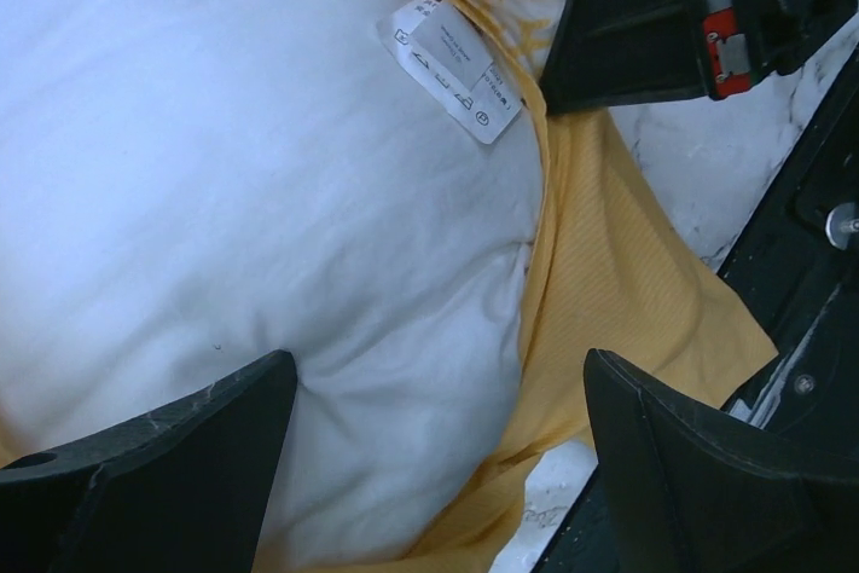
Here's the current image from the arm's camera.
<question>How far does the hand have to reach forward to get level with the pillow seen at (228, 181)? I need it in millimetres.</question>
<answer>36</answer>
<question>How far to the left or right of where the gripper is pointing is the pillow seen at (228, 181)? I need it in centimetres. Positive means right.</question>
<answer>-5.9</answer>
